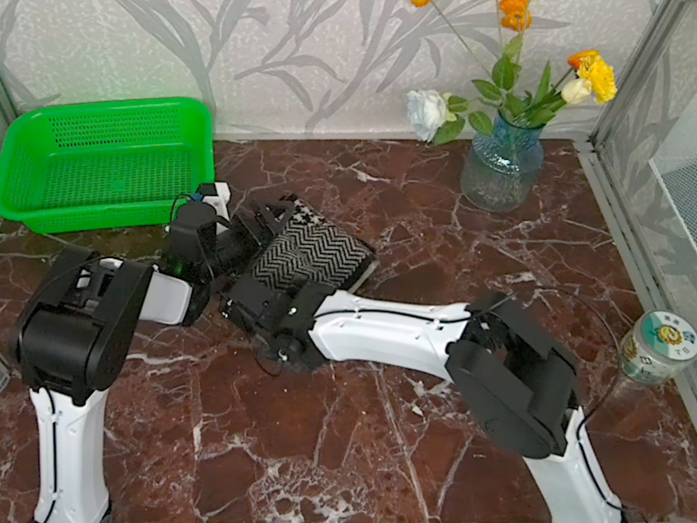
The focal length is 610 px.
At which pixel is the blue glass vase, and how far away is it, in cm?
(501, 167), 103.2 cm
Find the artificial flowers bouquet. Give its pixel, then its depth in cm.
(522, 91), 98.4 cm
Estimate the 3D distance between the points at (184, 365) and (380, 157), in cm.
55.6
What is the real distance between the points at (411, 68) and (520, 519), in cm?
75.9
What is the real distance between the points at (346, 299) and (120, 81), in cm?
72.1
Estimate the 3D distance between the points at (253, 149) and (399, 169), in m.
0.292
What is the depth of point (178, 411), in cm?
88.3
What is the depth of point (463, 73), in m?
1.166
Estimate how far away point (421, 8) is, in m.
1.044
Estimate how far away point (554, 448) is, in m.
0.529
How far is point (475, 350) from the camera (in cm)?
52.0
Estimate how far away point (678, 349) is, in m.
0.855
